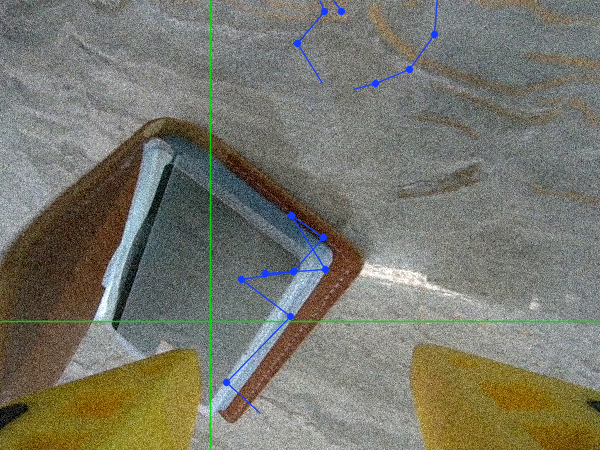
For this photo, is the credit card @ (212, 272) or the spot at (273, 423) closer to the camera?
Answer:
The credit card @ (212, 272)
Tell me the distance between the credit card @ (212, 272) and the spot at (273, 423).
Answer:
About 0.084 m
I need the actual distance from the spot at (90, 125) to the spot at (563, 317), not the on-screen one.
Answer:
About 0.177 m
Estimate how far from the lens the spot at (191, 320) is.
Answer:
About 0.140 m
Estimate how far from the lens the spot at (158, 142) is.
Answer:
About 0.115 m
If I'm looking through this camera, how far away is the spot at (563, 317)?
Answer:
About 0.102 m
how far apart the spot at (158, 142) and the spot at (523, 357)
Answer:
About 0.131 m
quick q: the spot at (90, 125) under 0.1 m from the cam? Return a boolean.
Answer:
False
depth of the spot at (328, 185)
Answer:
About 0.115 m
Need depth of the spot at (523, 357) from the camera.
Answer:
About 0.111 m
